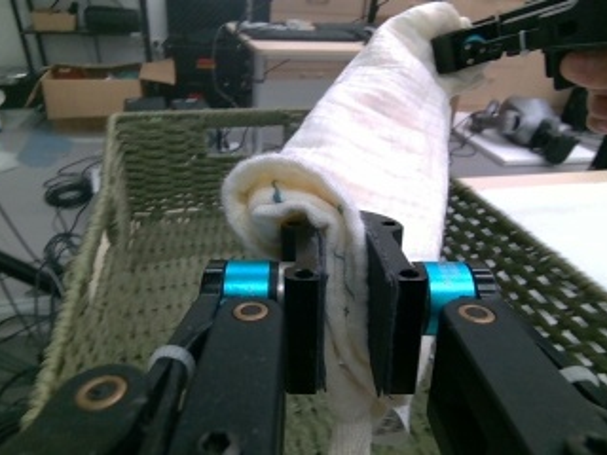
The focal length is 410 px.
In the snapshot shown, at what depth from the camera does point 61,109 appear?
7.274 ft

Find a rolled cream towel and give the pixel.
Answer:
[380, 160]

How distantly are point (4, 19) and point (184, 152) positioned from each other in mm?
2843

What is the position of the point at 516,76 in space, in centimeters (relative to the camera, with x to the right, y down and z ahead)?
(149.3, -105.6, 287.8)

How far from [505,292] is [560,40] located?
15.1 cm

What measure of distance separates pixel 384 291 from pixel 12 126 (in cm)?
289.7

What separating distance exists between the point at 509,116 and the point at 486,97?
526 millimetres

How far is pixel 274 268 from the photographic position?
0.086 m

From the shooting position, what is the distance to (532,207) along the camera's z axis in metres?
0.544

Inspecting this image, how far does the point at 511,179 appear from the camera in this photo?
2.086 feet

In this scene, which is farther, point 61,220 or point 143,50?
point 143,50

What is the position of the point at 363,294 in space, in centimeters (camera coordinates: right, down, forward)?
(1.4, 1.6, 9.5)

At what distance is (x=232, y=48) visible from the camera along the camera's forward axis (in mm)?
2350

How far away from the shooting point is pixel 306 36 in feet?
5.104

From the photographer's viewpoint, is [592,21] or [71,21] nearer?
[592,21]

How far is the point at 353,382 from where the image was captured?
9.9cm

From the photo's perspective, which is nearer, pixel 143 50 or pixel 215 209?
pixel 215 209

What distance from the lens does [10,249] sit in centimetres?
142.2
